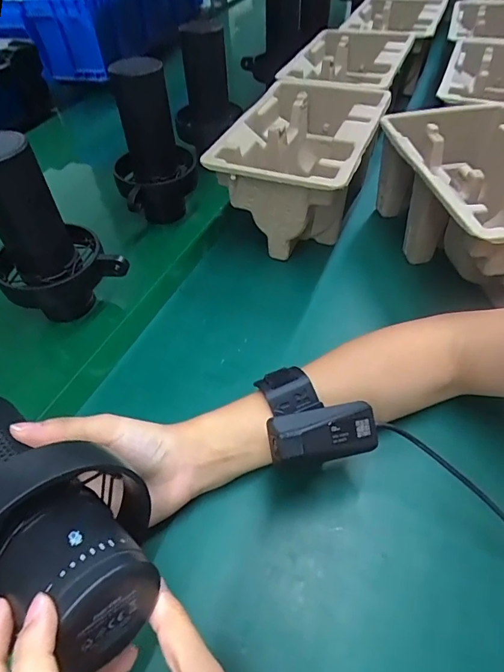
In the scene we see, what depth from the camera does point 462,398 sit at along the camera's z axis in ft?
1.133

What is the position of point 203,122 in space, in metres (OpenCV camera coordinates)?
(-0.064, -0.283, 0.569)

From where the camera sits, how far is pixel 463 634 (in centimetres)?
26.0

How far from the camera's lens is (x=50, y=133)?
774 mm

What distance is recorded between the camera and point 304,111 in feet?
1.619

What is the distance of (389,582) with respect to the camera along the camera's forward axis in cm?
28.0

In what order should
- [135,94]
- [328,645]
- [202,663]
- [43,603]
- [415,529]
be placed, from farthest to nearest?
[135,94]
[415,529]
[328,645]
[202,663]
[43,603]

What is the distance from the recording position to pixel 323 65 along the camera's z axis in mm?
561

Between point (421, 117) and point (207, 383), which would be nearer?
point (207, 383)

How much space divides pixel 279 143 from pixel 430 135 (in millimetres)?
154

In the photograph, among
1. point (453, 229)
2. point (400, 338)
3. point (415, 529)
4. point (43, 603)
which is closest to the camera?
point (43, 603)

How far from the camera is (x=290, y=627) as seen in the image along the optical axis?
0.869 ft

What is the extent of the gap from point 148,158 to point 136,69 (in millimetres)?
91

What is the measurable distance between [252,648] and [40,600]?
149 millimetres

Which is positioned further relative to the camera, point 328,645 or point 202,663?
point 328,645

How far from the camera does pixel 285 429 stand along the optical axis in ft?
0.873

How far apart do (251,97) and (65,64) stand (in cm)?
34.3

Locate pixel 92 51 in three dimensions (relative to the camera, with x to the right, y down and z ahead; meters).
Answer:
(-0.273, -0.487, 0.734)

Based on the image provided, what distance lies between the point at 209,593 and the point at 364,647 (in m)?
0.099

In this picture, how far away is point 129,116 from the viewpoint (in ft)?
1.455

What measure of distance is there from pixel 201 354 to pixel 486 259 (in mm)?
260

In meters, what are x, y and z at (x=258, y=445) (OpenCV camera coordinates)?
(0.004, 0.076, 0.299)

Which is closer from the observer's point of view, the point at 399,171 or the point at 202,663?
the point at 202,663
